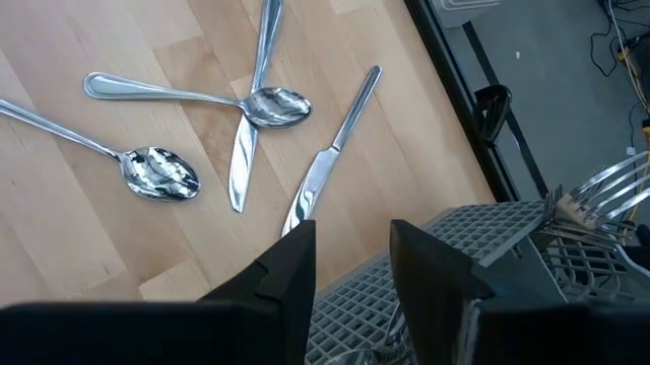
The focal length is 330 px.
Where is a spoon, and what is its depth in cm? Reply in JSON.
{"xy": [276, 107], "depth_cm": 28.9}
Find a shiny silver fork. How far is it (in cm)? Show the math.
Position in the image: (590, 207)
Edges: (597, 175), (621, 212)
Apparent size = √((621 − 597)² + (212 − 175)²) = 44 px
Actual size ≈ 2.7 cm
Distance from the camera = focal length × actual size / apparent size = 330 × 2.7 / 44 = 20.3 cm
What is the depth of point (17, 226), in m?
0.23
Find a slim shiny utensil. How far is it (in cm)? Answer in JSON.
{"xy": [315, 180], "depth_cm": 31.8}
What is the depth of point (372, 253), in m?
0.34
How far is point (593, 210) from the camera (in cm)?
21.8
